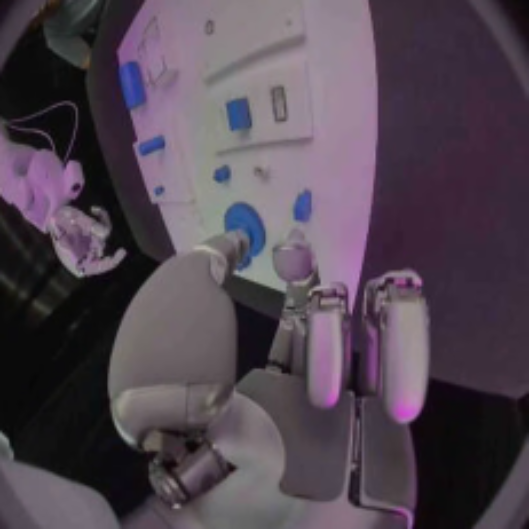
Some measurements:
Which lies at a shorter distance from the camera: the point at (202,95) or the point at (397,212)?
point at (397,212)

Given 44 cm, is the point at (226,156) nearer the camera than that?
Yes.

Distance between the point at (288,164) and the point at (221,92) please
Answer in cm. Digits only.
9.0

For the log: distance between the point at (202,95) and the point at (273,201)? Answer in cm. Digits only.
12.3

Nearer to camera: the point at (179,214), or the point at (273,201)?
point at (273,201)

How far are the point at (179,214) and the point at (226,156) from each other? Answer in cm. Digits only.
15.4

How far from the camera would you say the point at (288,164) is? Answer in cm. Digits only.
15.4

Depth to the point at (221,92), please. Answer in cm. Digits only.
14.0

